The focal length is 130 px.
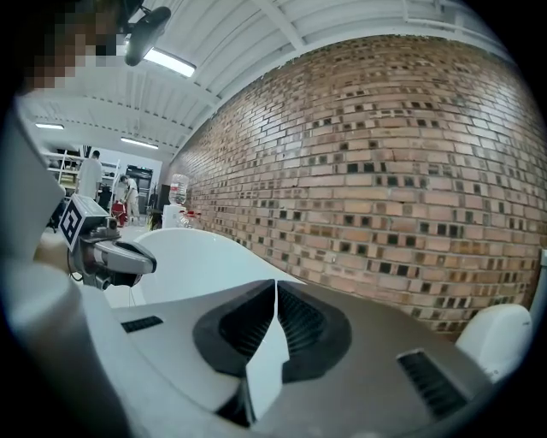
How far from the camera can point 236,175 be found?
1036 millimetres

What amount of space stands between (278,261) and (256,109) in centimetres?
128.1

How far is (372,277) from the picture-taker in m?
0.435

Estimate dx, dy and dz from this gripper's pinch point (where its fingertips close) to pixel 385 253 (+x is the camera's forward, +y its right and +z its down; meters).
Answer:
(0.307, 0.453, 0.092)

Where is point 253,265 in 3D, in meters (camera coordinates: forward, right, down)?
(0.782, -0.133, 0.304)

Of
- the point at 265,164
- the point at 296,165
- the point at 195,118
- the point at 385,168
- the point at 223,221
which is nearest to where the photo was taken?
the point at 385,168

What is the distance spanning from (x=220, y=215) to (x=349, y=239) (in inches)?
41.50

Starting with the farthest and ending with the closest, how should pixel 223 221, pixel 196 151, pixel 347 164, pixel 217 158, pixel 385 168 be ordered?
pixel 196 151, pixel 217 158, pixel 223 221, pixel 347 164, pixel 385 168

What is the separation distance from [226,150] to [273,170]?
73.7 centimetres

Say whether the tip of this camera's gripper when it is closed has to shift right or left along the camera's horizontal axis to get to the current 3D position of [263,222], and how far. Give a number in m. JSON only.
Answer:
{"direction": "left", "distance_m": 0.062}

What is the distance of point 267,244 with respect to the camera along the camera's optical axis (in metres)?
0.782

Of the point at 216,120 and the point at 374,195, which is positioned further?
the point at 216,120

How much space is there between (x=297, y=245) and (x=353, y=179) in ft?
1.380

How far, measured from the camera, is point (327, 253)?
56.4cm

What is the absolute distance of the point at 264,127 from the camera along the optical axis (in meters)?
0.881

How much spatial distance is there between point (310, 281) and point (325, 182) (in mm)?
497

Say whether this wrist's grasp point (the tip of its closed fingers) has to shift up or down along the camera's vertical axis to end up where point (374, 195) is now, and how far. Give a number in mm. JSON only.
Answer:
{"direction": "up", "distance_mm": 145}

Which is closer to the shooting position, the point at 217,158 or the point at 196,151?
the point at 217,158

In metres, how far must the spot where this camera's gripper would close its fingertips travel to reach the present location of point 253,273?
0.725

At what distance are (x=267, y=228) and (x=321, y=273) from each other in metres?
0.398

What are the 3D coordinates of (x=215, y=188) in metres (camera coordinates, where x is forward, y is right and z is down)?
(1.247, -0.604, -0.297)

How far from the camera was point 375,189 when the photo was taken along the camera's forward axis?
17.89 inches

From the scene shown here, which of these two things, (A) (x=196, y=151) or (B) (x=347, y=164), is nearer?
(B) (x=347, y=164)

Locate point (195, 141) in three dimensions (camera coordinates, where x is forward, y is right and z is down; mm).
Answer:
(2037, -1515, -1452)

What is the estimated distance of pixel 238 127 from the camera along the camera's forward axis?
3.624ft

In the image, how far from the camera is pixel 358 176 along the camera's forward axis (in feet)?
1.637

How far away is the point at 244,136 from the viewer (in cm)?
102.5
